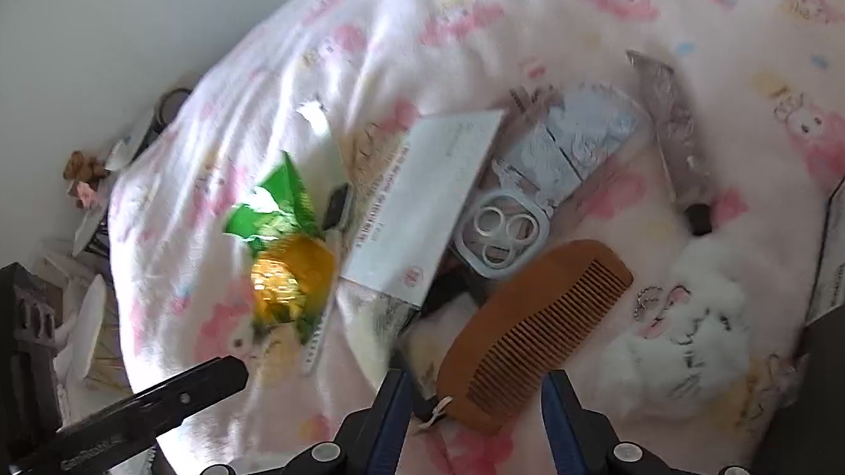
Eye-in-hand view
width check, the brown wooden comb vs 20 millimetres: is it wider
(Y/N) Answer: Y
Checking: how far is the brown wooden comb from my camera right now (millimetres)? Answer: 191 millimetres
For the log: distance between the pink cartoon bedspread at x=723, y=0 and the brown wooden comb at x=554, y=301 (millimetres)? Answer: 343 millimetres
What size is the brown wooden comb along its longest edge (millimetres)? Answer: 120 millimetres
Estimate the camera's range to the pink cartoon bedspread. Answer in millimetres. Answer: 232 millimetres
